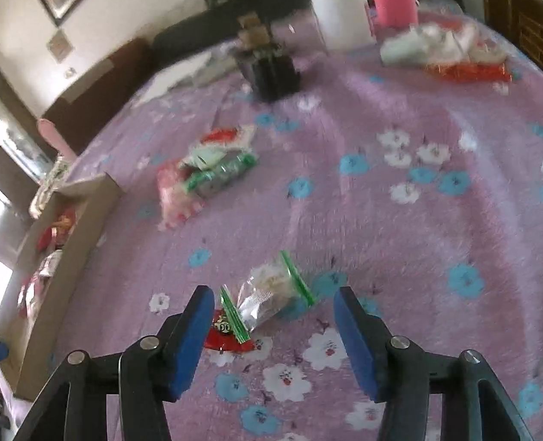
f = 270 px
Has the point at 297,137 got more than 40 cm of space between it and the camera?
No

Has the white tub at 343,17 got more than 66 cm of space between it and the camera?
No

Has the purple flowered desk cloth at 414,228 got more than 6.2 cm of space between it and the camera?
Yes

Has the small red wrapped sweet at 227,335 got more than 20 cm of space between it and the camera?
No

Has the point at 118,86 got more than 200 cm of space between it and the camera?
No

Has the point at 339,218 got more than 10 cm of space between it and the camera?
Yes

